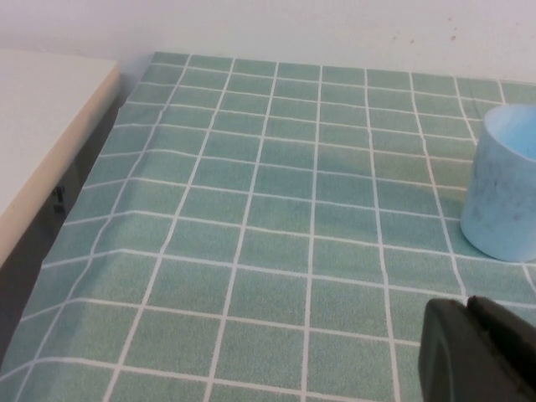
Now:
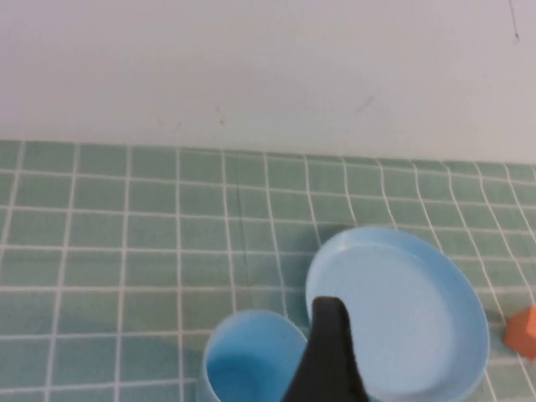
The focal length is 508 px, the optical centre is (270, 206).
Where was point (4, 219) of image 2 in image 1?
[267, 101]
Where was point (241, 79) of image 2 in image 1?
out of view
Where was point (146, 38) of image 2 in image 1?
out of view
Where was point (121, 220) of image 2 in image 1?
[364, 111]
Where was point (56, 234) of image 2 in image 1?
[309, 114]
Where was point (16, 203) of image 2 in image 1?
[274, 95]
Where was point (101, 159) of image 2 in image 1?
[342, 75]
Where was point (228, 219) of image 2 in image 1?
[467, 119]
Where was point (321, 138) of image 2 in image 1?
out of view
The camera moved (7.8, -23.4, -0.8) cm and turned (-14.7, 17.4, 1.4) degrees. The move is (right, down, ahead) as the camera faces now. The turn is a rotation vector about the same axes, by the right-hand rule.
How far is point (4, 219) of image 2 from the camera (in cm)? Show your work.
Same point in image 1: (267, 101)
Lens distortion: small
Without the rotation = (267, 101) rotated by (14.7, -17.4, -1.4) degrees = (94, -55)
Parallax in y = -55 − 219 = -274 px
Pixels from centre = -55 − 206 = -261 px
Depth = (focal length × move down − pixels from centre × move ahead) / parallax = (508 × (-23.4) − (-261) × (-0.8)) / (-274) = (-11887.2 − 208.8) / (-274) = -12096 / (-274) = 44.1 cm
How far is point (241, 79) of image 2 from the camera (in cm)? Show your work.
Same point in image 1: out of view, so can't triangulate
Depth ≈ 49.3 cm
